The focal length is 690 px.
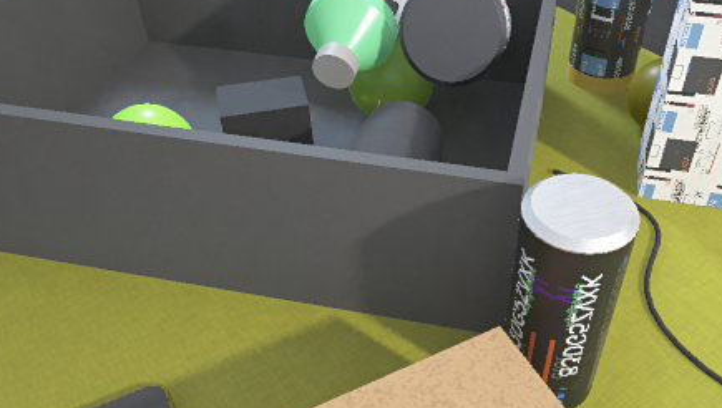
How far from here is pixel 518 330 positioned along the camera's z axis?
1.122 ft

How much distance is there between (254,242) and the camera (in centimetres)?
42.2

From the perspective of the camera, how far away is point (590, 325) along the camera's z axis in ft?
1.048

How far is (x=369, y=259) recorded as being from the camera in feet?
1.325

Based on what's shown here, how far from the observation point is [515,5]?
584 mm

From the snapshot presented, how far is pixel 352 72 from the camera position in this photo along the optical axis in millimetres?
485

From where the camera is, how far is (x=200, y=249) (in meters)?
0.441

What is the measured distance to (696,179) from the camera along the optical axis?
482mm

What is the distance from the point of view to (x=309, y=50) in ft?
2.204
